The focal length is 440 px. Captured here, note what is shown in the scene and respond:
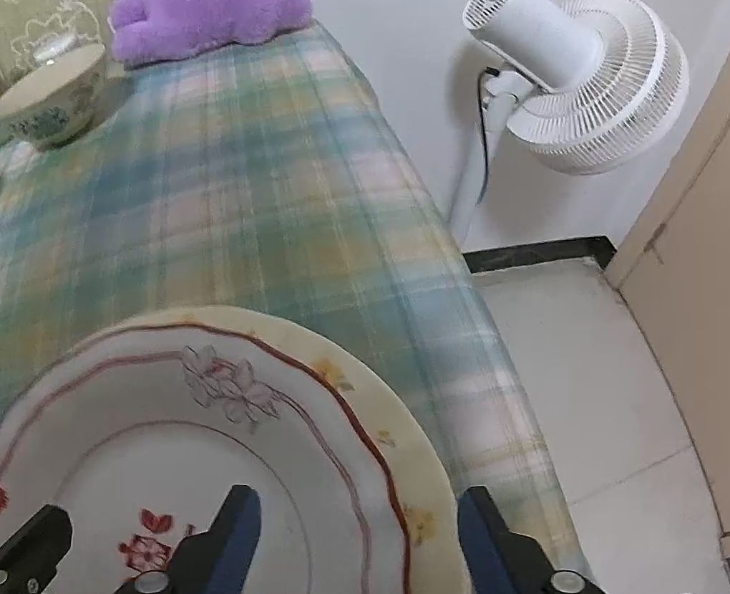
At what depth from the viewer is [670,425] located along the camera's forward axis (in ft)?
3.008

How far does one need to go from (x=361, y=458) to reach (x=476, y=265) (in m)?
1.048

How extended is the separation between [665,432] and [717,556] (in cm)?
37.9

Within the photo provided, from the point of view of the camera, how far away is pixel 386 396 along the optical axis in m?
0.154

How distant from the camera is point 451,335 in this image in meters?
0.218

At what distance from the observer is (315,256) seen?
0.246m

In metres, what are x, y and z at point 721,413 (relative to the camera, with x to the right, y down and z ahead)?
(0.873, 0.228, 0.788)

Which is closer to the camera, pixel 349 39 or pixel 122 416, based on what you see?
pixel 122 416

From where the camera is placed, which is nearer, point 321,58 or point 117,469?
point 117,469

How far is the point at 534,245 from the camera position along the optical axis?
112.7 cm

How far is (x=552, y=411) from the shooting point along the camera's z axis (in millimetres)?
946

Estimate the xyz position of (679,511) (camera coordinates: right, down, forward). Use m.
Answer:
(0.790, 0.481, 0.788)

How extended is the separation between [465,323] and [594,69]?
0.428m

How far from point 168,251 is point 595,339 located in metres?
1.096

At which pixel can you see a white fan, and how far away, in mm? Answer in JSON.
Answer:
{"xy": [583, 80], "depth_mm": 445}

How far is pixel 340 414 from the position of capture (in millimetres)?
142

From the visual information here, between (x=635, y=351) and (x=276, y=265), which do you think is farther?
(x=635, y=351)

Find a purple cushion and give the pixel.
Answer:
(211, 8)

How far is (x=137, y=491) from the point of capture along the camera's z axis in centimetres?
14.4
